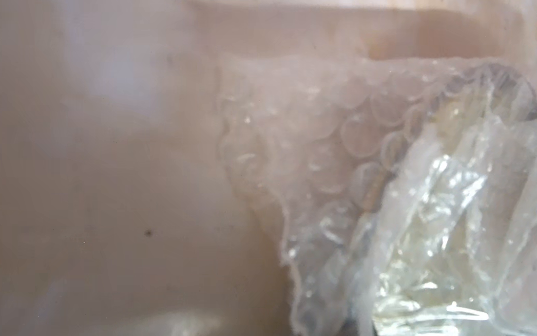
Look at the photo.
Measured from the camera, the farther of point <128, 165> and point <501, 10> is point <501, 10>.
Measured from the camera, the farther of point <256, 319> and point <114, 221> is point <256, 319>.
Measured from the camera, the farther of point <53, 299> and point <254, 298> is point <254, 298>.
